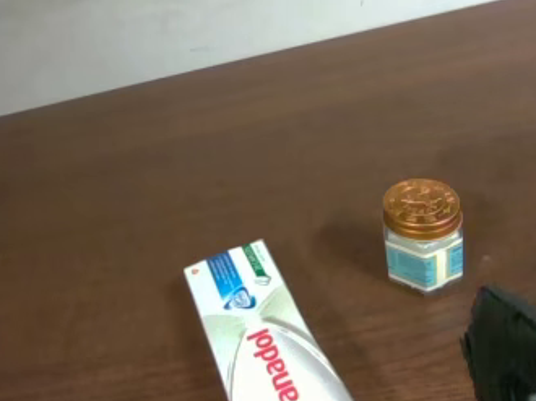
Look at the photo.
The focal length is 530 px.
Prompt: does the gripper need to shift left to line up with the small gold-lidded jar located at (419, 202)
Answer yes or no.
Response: No.

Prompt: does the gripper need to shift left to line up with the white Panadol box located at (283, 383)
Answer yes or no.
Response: No.

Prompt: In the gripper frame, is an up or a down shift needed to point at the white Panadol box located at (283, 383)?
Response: Down.

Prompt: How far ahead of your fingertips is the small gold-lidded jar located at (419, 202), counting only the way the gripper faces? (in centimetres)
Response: 16.2 centimetres.

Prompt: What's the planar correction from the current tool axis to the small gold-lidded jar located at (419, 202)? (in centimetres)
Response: Right 10.7 centimetres, down 8.3 centimetres.

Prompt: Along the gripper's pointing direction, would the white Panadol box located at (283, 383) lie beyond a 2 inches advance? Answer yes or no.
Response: Yes.

